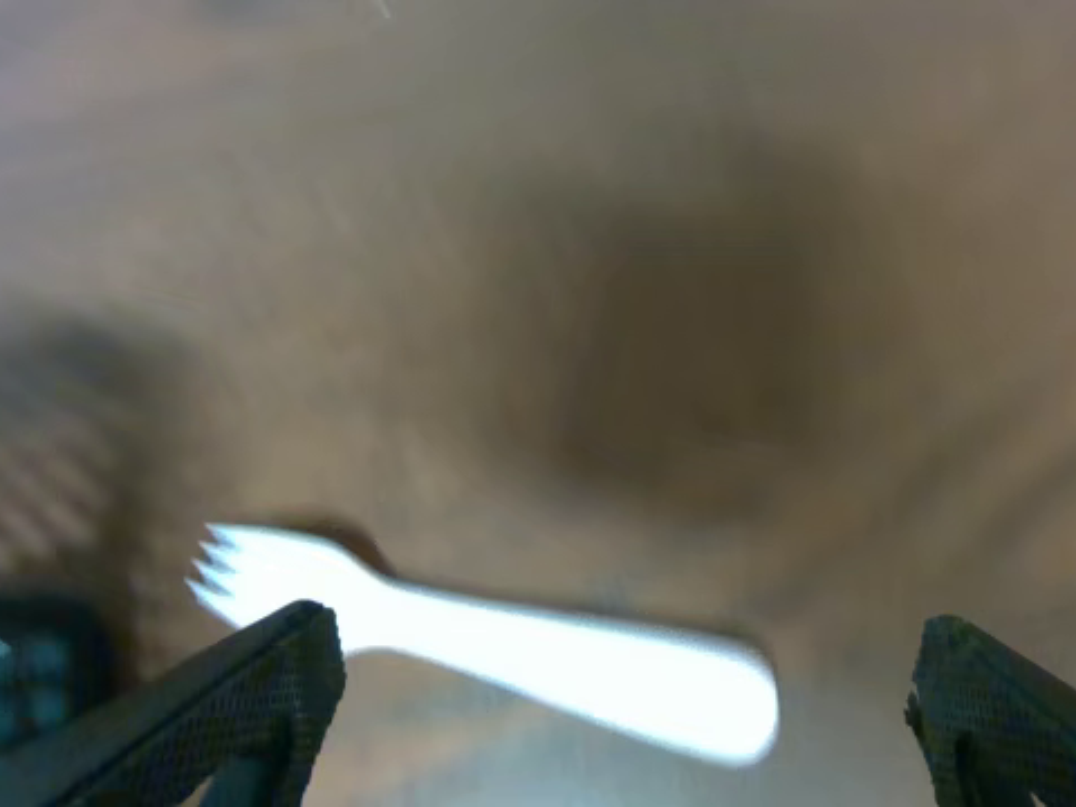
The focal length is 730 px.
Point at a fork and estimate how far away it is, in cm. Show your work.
Location: (671, 684)
Edges: (210, 556), (775, 715)
Span in pixels = √((775 − 210)² + (715 − 556)²) = 587 px
Actual span ≈ 15.9 cm
Distance = focal length × actual span ÷ span in pixels = 730 × 15.9 ÷ 587 = 19.8 cm
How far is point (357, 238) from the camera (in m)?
0.220
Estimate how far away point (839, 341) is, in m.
0.200
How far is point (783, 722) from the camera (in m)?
0.179
